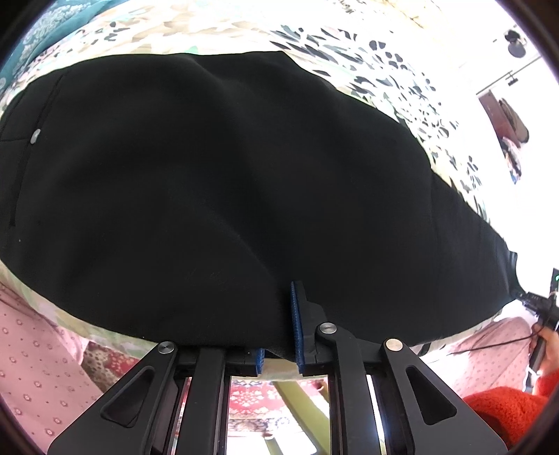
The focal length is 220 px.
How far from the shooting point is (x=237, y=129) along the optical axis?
0.122 metres

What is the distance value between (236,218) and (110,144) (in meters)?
0.092

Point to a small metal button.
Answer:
(35, 135)

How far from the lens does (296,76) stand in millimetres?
146

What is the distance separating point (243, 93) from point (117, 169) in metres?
0.102

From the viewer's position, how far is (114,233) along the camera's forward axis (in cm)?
9.3

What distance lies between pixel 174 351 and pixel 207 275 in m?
0.038

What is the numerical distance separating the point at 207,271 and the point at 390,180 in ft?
0.503

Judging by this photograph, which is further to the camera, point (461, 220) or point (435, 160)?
point (435, 160)

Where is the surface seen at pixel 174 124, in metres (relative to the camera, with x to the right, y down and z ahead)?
(-0.061, -0.064, 0.107)

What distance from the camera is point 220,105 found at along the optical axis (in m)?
0.118

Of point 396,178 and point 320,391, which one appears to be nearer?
point 396,178

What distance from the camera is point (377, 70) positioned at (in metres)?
0.273

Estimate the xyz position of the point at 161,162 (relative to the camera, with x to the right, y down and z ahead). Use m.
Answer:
(-0.066, -0.040, 0.106)

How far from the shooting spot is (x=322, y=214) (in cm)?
13.6

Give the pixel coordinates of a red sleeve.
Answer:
(507, 413)

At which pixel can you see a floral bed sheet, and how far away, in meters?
[384,63], 0.293 meters

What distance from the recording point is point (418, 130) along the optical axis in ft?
0.825

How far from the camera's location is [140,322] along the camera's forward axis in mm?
82

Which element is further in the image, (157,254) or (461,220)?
(461,220)
